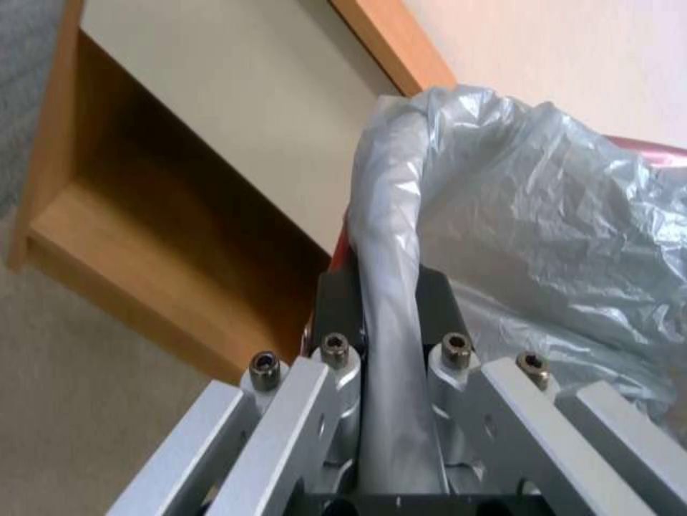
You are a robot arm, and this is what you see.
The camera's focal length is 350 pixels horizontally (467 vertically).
> I'm trying to tell which is farther from the camera, the surface at (101, 370) or the surface at (189, 84).
surface at (101, 370)
> Of the two, the surface at (262, 59) and the surface at (647, 116), which one is farther back?
surface at (647, 116)
> how far away is the surface at (90, 277) from the camera in this shot
(Unit: centimeters) Number only.
42.0
> Quick one: depth of the surface at (283, 246) in centimeters? Number only.
68.2
> What's the camera's distance to the surface at (243, 353) in centimeters? Number only.
50.7
> How far is the surface at (243, 353) from the surface at (647, 116) in centimeters? Number only.
79.7
